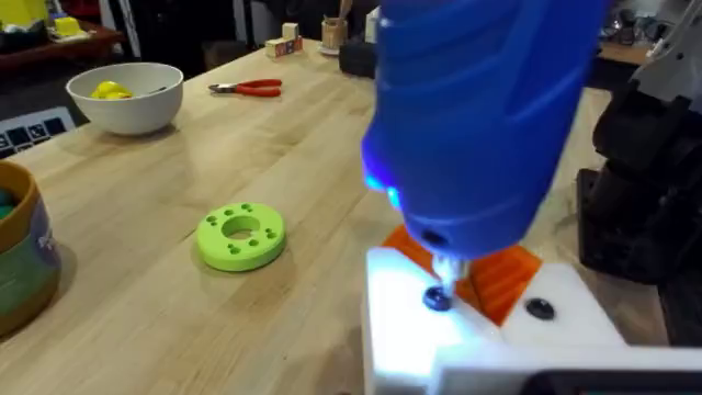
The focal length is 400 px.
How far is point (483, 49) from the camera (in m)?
0.091
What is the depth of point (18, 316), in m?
0.315
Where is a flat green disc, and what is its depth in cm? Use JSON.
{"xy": [242, 235], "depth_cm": 42.0}
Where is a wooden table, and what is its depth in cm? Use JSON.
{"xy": [166, 177], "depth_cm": 51.0}
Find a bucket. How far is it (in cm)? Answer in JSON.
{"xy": [22, 258], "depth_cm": 30.1}
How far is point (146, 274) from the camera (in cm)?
37.7
